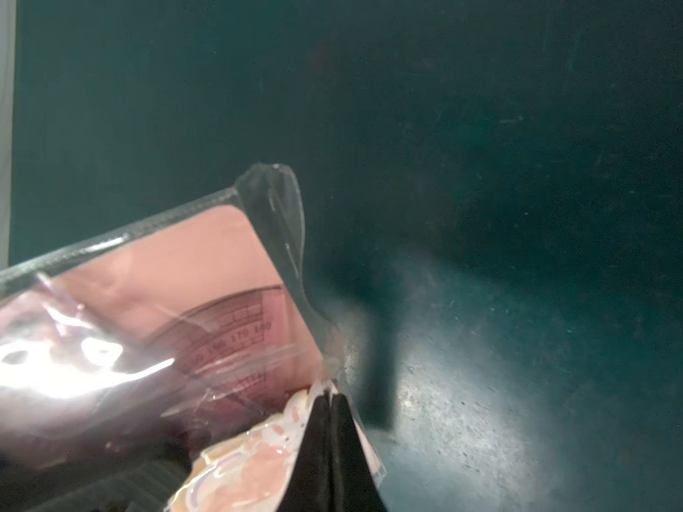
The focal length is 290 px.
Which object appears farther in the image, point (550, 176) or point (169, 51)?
point (169, 51)

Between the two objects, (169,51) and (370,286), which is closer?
(370,286)

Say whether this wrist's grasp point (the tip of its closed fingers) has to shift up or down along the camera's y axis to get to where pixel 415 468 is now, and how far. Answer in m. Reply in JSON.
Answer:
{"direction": "down", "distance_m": 0.062}

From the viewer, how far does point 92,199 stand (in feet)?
0.907

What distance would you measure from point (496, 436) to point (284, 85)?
218mm

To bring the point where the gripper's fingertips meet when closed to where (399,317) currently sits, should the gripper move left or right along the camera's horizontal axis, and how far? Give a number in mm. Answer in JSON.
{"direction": "right", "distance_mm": 34}

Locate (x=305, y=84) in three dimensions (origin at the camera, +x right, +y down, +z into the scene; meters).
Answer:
(-0.023, -0.098, 0.173)

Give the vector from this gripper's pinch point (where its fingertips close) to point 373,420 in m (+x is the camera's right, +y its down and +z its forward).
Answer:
(0.021, 0.041, 0.079)

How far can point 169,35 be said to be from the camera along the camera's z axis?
0.215m

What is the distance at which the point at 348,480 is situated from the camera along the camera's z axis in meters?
0.064

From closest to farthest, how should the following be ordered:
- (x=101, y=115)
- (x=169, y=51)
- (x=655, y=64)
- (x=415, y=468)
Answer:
(x=655, y=64) < (x=415, y=468) < (x=169, y=51) < (x=101, y=115)

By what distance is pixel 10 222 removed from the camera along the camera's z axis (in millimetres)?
355

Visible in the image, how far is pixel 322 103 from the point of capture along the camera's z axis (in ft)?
0.559

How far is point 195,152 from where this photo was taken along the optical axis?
0.697 feet

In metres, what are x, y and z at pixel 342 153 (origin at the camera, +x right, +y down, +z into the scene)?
(0.000, -0.056, 0.168)

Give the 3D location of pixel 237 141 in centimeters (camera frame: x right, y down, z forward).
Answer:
(-7.4, -7.5, 19.6)

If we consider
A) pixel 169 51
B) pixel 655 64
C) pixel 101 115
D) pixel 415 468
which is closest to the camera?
pixel 655 64

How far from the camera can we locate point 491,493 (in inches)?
6.00

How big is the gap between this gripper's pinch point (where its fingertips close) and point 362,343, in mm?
79

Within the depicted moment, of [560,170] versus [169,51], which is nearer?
[560,170]

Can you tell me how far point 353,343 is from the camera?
0.572 ft

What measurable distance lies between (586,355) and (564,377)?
1.3cm

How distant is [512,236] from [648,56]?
0.077 meters

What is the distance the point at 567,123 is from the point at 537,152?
14mm

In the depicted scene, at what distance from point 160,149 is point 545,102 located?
260mm

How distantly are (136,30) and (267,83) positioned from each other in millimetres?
153

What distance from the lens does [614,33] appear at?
0.122m
